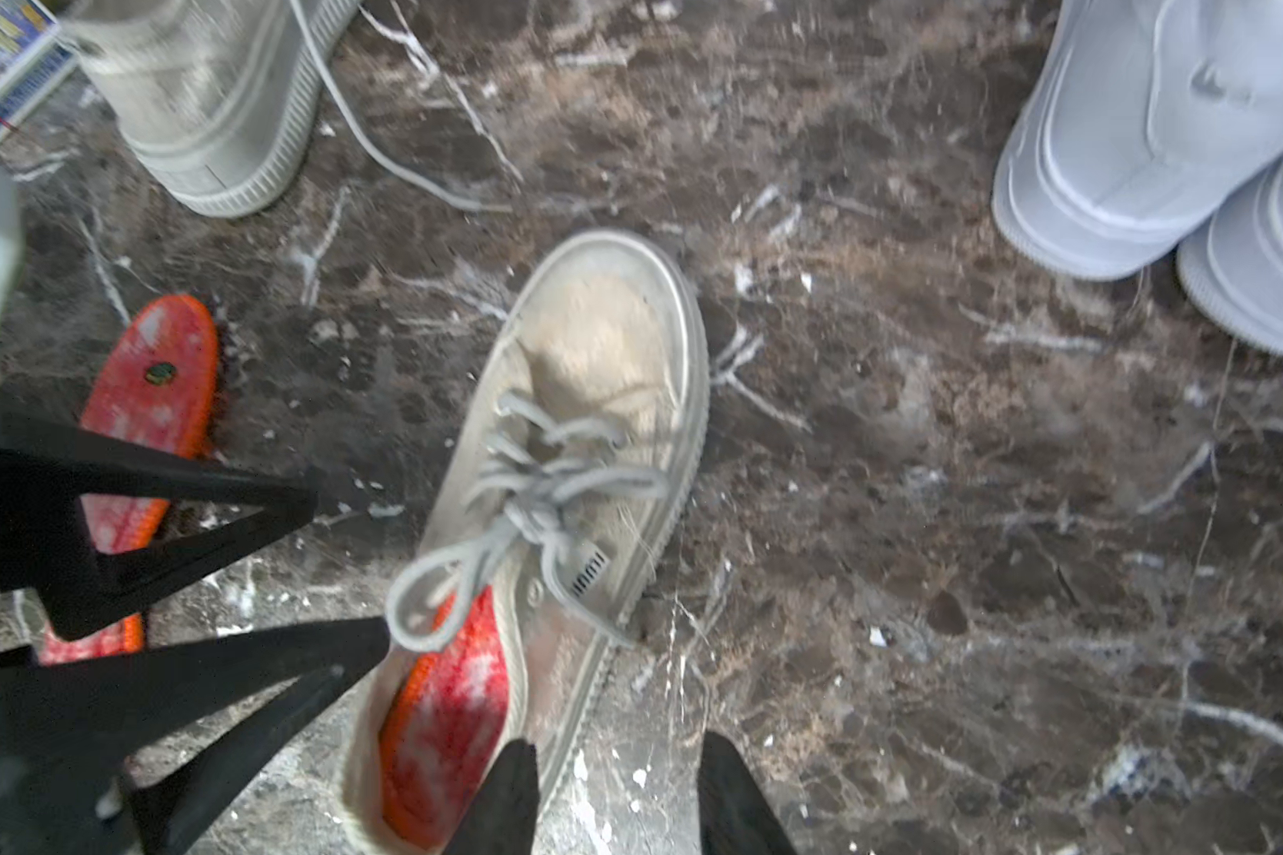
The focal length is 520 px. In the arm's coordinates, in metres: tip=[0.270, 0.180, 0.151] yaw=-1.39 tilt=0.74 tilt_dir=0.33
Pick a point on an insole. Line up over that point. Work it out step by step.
Insole: at (449, 729)
Going straight down, the gripper lands at: (652, 678)
Error right in the picture ~ -0.076 m
Error up in the picture ~ -0.015 m
Picture right, in the arm's axes = (cos(yaw), sin(yaw)) = (cos(-1.39), sin(-1.39)) = (0.180, -0.984)
Picture up, in the arm's axes = (-sin(yaw), cos(yaw)) = (0.984, 0.180)
Move = error right * picture right + error up * picture up = -0.076 * (0.180, -0.984) + (-0.015) * (0.984, 0.180) = (-0.028, 0.072) m
New position = tip + move = (0.270, 0.180) + (-0.028, 0.072) = (0.242, 0.252) m
Distance to move = sqrt((-0.028)**2 + 0.072**2) = 0.077 m
Lined up to begin with (within 0.02 m)? 0.077 >= 0.02, so no
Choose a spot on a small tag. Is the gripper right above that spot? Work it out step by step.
Small tag: at (588, 579)
Going straight down, the gripper lands at: (652, 678)
Error right in the picture ~ -0.020 m
Error up in the picture ~ 0.036 m
Picture right, in the arm's axes = (cos(yaw), sin(yaw)) = (cos(-1.39), sin(-1.39)) = (0.180, -0.984)
Picture up, in the arm's axes = (-sin(yaw), cos(yaw)) = (0.984, 0.180)
Move = error right * picture right + error up * picture up = -0.020 * (0.180, -0.984) + 0.036 * (0.984, 0.180) = (0.032, 0.026) m
New position = tip + move = (0.270, 0.180) + (0.032, 0.026) = (0.302, 0.206) m
Distance to move = sqrt(0.032**2 + 0.026**2) = 0.041 m
Lined up (within 0.02 m)? 0.041 >= 0.02, so no
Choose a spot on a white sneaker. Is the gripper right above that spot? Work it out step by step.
White sneaker: at (1157, 114)
Going straight down, the gripper lands at: (652, 678)
Error right in the picture ~ 0.175 m
Error up in the picture ~ 0.176 m
Picture right, in the arm's axes = (cos(yaw), sin(yaw)) = (cos(-1.39), sin(-1.39)) = (0.180, -0.984)
Picture up, in the arm's axes = (-sin(yaw), cos(yaw)) = (0.984, 0.180)
Move = error right * picture right + error up * picture up = 0.175 * (0.180, -0.984) + 0.176 * (0.984, 0.180) = (0.205, -0.141) m
New position = tip + move = (0.270, 0.180) + (0.205, -0.141) = (0.475, 0.039) m
Distance to move = sqrt(0.205**2 + (-0.141)**2) = 0.249 m
Lined up (within 0.02 m)? 0.249 >= 0.02, so no
